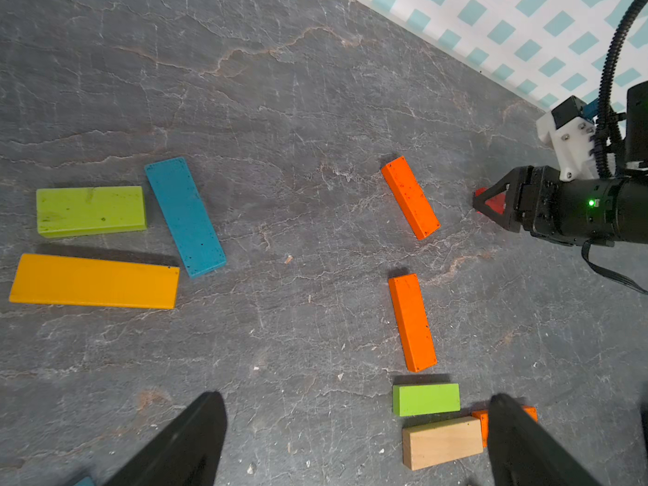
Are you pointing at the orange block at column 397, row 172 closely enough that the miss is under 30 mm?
No.
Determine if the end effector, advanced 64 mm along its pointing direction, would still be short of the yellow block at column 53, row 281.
Yes.
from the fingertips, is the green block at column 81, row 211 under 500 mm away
Yes.
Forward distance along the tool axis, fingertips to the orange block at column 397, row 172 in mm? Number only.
283
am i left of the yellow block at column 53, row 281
No.
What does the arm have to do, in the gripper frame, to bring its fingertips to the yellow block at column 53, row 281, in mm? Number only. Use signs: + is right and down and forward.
(-194, 28, 105)
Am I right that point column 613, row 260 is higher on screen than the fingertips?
Yes.
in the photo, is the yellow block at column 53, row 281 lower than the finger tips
No.
